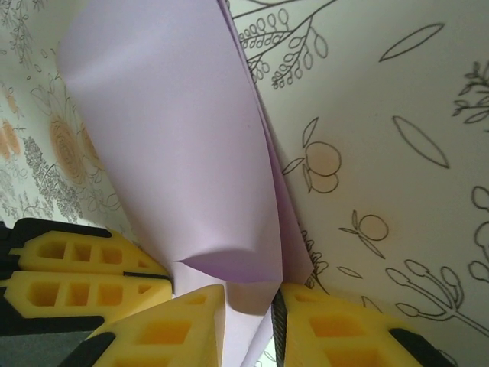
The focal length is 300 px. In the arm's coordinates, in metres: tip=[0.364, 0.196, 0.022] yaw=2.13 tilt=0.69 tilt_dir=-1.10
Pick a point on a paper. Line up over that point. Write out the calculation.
Paper: at (176, 138)
Spot straight below the gripper: (265, 283)
Offset right in the image ≈ -0.036 m
Offset up in the image ≈ 0.045 m
Image right, in the arm's axes = (cos(yaw), sin(yaw)) = (cos(2.13), sin(2.13)) = (-0.531, 0.848)
Image up, in the arm's axes = (-sin(yaw), cos(yaw)) = (-0.848, -0.531)
Move = offset right × image right + offset up × image up = -0.036 × (-0.531, 0.848) + 0.045 × (-0.848, -0.531) = (-0.019, -0.054) m
Target = tip + move = (0.364, 0.196) + (-0.019, -0.054) = (0.345, 0.142) m
Length of the move = √((-0.019)² + (-0.054)²) = 0.057 m
Lined up to begin with (within 0.02 m)? 0.057 ≥ 0.02, so no
